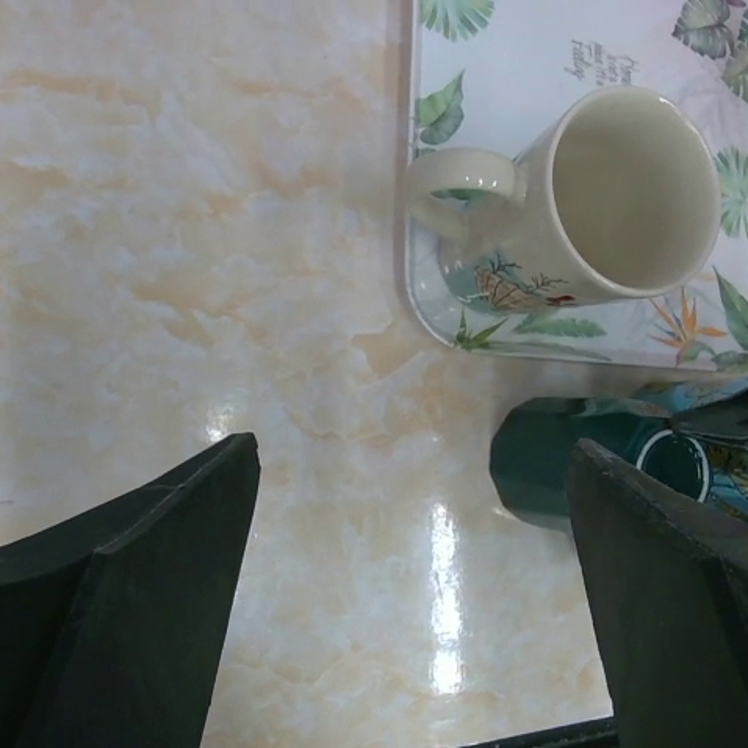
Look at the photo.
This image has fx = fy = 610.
Looking at this picture, how long is the cream mug? Answer: Around 5.9 in long.
For my lab report, what is the width of the cream mug? Answer: It measures about 3.0 in.
Compute the norm of the vector from the cream mug at (603, 215) to the leaf-patterned tray at (501, 69). Answer: approx 5.7 in
Which is the more distant of the cream mug and the leaf-patterned tray? Answer: That would be the leaf-patterned tray.
